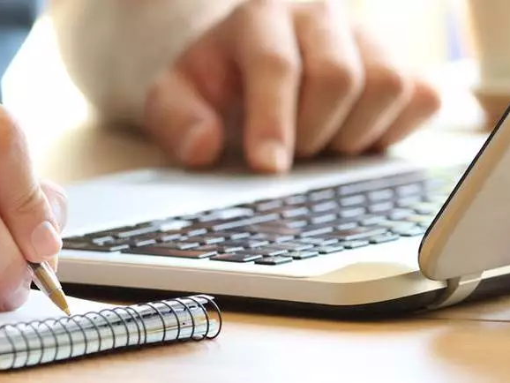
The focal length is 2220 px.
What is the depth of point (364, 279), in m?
0.67
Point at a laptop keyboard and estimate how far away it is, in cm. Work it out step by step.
Location: (288, 223)
Opposite edges: (64, 246), (448, 195)
Apparent span = √((448 − 64)² + (246 − 195)²) = 387 px
Real span ≈ 14.0 cm
Depth = focal length × real span / apparent span = 2220 × 14.0 / 387 = 80.3 cm
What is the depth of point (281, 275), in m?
0.69
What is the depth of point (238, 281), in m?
0.69
